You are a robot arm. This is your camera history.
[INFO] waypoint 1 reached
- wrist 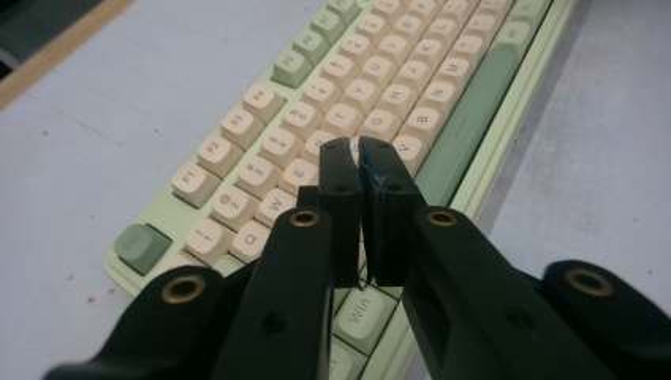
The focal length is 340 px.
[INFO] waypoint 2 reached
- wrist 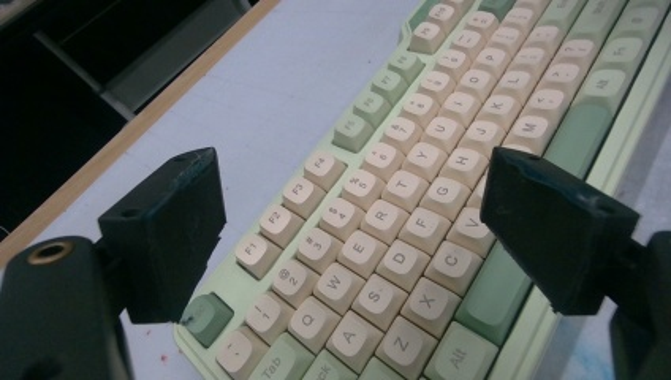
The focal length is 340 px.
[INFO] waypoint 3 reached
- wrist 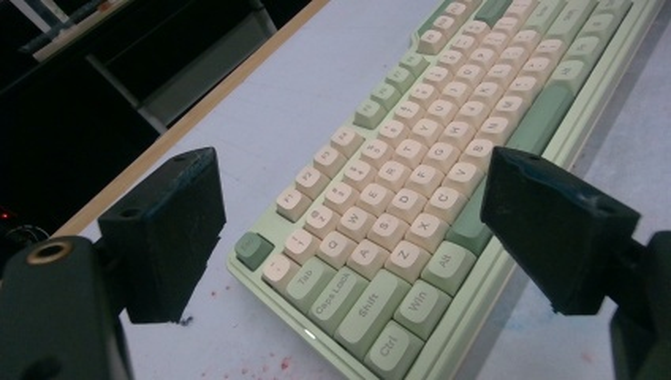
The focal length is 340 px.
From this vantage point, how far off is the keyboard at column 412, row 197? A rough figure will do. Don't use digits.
Seven inches.

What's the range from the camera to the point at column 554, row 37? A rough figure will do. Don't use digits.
Nine inches.

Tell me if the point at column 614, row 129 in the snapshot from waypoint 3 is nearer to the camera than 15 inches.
Yep.

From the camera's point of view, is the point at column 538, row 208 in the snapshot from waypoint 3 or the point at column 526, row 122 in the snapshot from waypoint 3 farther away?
The point at column 526, row 122 in the snapshot from waypoint 3.

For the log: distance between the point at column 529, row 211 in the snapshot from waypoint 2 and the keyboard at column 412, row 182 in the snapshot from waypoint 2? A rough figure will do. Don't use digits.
Three inches.

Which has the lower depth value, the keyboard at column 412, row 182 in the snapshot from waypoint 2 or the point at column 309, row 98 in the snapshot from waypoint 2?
The keyboard at column 412, row 182 in the snapshot from waypoint 2.

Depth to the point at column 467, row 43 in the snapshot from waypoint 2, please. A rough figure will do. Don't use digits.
Eight inches.

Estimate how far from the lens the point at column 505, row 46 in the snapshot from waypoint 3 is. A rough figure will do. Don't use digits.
Ten inches.

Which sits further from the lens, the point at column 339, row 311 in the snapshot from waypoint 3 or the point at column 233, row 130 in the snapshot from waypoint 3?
The point at column 233, row 130 in the snapshot from waypoint 3.

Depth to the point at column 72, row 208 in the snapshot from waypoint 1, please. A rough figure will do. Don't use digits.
Nine inches.

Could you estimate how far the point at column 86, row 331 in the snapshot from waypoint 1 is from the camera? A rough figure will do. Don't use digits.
Seven inches.

